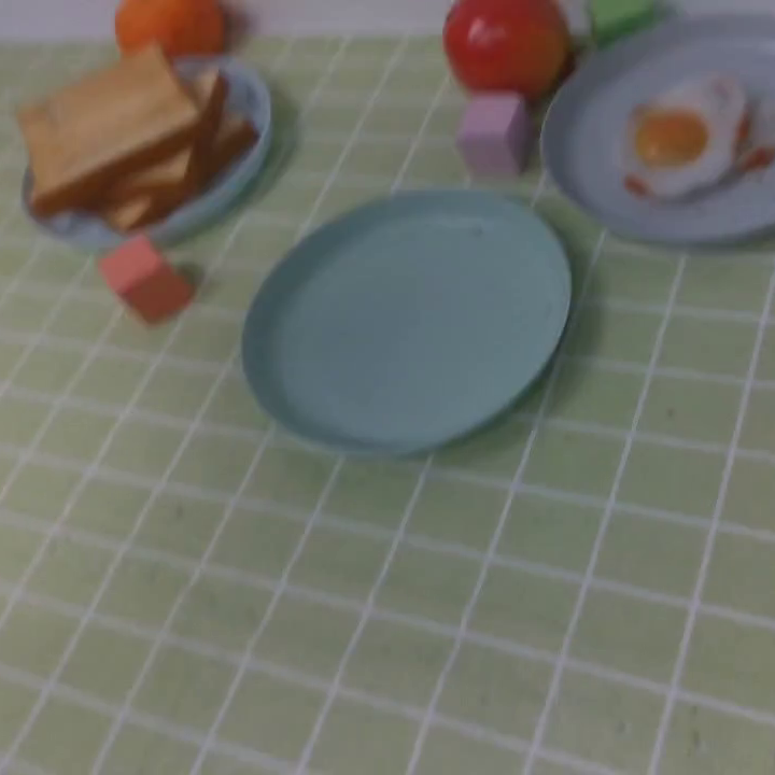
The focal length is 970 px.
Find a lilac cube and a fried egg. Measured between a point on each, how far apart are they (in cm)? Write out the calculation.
Lilac cube: pixel (493, 132), depth: about 56.5 cm
Fried egg: pixel (689, 125), depth: about 54.9 cm
Gap in the image plane: about 11.0 cm
Depth gap = 56.5 - 54.9 = 1.6 cm
Straight-line distance = sqrt(gap in the image plane^2 + depth gap^2) = sqrt(11.0^2 + 1.6^2) = 11.1 cm
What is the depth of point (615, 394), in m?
0.483
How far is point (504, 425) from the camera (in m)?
0.490
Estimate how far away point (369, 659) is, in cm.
44.1
